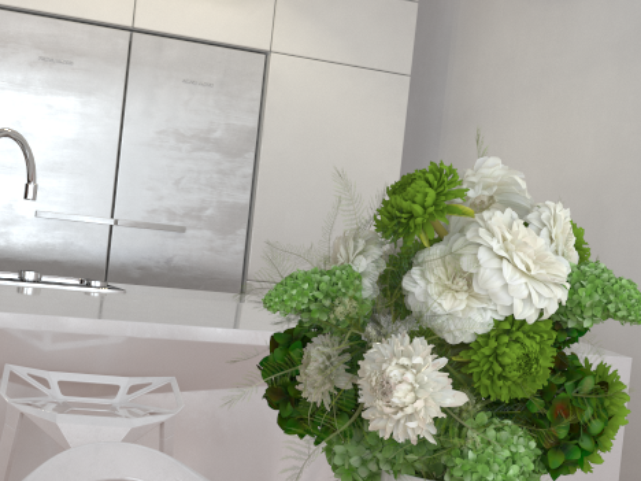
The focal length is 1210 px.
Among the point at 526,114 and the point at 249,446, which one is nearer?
the point at 249,446

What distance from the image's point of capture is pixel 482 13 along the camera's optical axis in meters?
5.12

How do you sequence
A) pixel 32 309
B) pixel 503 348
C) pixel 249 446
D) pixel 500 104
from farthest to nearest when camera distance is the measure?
1. pixel 500 104
2. pixel 249 446
3. pixel 32 309
4. pixel 503 348

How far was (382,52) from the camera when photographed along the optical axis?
199 inches

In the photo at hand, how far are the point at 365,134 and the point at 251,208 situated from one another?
1.89 ft

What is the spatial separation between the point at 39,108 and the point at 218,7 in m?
0.81

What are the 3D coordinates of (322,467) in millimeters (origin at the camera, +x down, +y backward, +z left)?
(556, -2960, -5)

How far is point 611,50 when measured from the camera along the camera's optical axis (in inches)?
169

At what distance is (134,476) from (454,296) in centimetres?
123

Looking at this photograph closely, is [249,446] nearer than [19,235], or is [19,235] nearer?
[249,446]

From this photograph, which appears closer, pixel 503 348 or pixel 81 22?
pixel 503 348

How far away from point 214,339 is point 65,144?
78.6 inches

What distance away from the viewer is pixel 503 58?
4.93 metres

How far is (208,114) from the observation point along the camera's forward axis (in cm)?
476

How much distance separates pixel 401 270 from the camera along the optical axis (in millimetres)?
947

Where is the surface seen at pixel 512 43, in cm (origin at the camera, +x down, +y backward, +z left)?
(-79, -488, -77)

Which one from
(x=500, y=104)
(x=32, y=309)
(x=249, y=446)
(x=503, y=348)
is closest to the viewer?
(x=503, y=348)

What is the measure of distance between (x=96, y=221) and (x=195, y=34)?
82 cm

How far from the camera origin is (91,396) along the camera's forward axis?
2772mm

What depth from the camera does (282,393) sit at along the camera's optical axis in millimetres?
1048

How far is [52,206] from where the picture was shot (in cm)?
453

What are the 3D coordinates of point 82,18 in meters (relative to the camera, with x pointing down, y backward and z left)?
(-0.83, -4.54, 0.89)

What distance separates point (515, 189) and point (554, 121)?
361cm
